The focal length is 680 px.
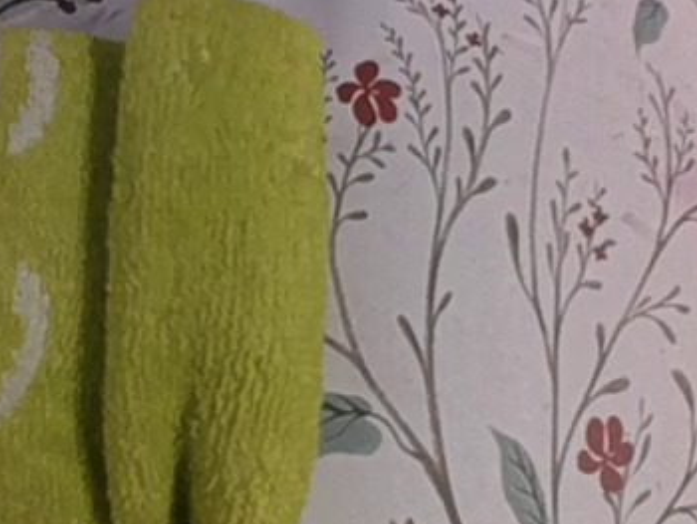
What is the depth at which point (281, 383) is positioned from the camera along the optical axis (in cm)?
9.0

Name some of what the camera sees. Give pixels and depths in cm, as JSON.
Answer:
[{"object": "thick roll", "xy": [218, 311], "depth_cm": 8.9}]

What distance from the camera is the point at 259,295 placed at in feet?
0.30

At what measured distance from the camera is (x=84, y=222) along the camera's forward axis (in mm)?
91

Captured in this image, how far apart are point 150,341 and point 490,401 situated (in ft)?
0.22

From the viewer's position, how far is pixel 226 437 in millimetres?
86

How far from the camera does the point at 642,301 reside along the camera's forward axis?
0.471 feet

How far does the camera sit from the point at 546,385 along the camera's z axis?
131 mm

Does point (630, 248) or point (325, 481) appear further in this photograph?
point (630, 248)

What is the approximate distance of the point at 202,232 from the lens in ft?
0.29

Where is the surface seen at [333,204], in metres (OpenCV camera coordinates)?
(-0.003, -0.011, 0.126)

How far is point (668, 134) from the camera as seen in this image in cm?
16.1

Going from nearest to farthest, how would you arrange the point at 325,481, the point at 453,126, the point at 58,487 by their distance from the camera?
the point at 58,487, the point at 325,481, the point at 453,126

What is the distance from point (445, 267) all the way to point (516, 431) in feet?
0.11

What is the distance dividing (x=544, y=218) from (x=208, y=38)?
8.1 centimetres

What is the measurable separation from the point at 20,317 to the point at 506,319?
89mm

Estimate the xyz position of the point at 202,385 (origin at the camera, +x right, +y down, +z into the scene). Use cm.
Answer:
(-1.9, 1.6, 8.7)

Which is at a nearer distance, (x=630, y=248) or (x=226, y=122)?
(x=226, y=122)
